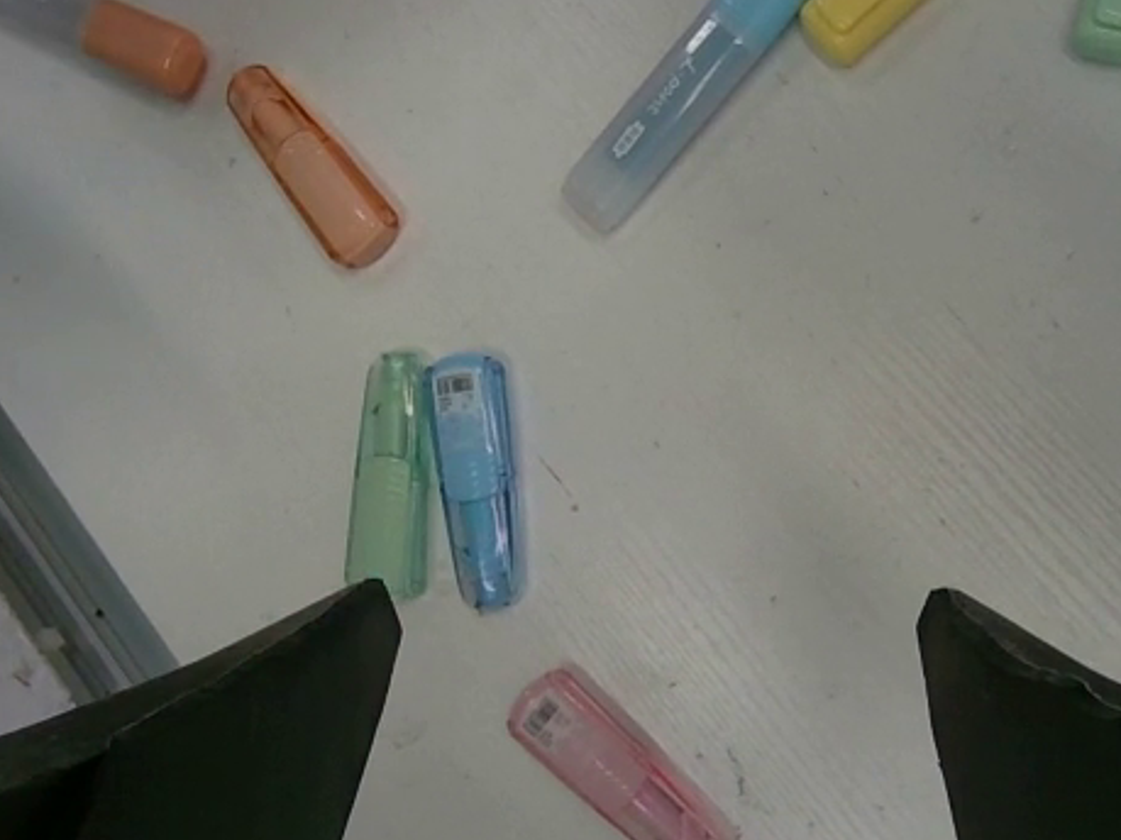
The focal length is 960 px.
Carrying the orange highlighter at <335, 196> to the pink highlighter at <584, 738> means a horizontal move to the right in the frame.
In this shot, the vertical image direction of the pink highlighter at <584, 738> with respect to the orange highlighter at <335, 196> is down.
